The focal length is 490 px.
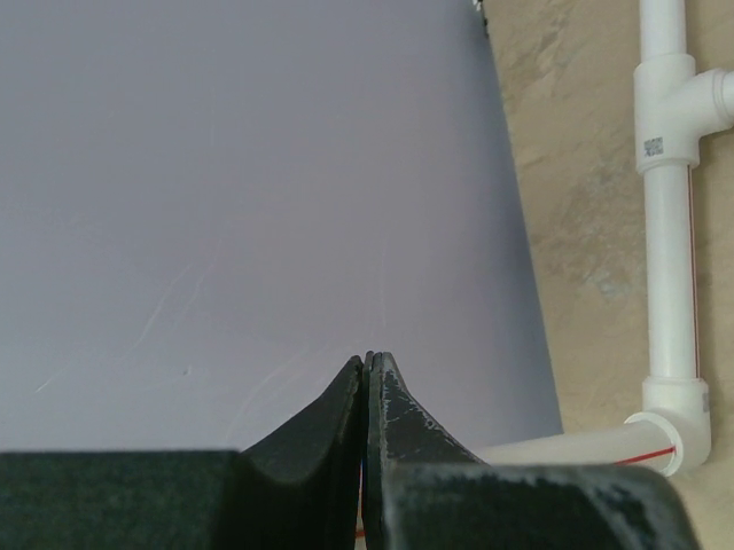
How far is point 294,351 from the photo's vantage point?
0.948 ft

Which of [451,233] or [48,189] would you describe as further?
[451,233]

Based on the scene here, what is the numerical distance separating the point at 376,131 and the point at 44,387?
10.41 inches

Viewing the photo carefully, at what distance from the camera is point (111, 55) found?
0.280 meters

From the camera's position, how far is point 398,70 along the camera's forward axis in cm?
40.7

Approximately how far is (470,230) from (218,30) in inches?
8.99

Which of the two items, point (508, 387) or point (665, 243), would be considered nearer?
point (665, 243)

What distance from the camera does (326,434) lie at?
0.292 feet

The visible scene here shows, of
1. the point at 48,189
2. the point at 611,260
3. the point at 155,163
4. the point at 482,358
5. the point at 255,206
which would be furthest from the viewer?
the point at 482,358

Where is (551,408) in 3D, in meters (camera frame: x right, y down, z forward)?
(0.141, 0.102, 0.368)

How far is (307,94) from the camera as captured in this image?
0.348 m

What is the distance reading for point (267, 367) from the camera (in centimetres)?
27.7

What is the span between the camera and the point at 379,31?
1.341 ft

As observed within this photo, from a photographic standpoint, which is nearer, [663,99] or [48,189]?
[48,189]

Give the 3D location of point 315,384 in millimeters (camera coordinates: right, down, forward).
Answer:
(-29, 64, 290)

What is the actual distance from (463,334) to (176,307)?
20.1 cm

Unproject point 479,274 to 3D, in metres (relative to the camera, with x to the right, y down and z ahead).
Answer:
(0.090, 0.000, 0.386)

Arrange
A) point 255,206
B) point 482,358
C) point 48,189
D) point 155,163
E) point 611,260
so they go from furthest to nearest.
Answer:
point 482,358 > point 611,260 > point 255,206 > point 155,163 > point 48,189

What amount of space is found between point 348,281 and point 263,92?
136 mm

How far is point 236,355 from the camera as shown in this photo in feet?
0.885

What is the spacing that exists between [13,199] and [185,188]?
77mm

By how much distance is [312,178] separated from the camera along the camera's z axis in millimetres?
328

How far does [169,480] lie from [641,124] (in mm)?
329
